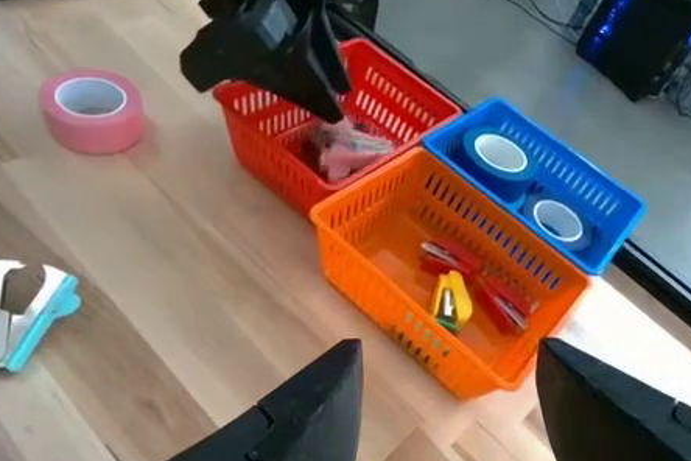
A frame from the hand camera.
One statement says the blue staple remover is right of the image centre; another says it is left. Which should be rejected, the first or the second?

the first

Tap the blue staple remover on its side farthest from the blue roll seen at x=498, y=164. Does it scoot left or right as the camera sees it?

right

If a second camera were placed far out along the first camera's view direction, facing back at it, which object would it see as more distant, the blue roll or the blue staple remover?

the blue staple remover

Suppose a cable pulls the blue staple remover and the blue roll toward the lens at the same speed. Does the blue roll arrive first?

no

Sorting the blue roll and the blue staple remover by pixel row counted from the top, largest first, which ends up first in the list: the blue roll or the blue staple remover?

the blue staple remover

